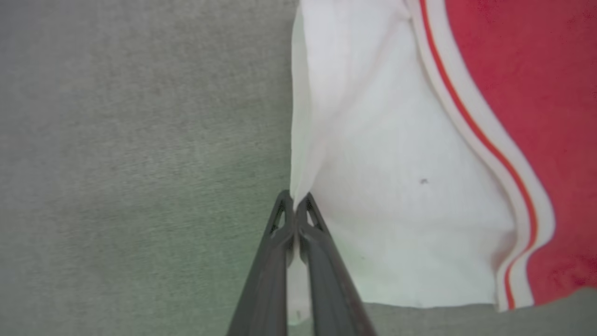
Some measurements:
How far are the point at (161, 27) and the point at (494, 272) from each other? Give it in centimeters.
Answer: 21.3cm
In this picture, how far from the camera is the point at (161, 27)? Give it in centimeters.
Answer: 11.6cm
depth of the point at (494, 272)
Give it in centimeters.
Answer: 11.3cm
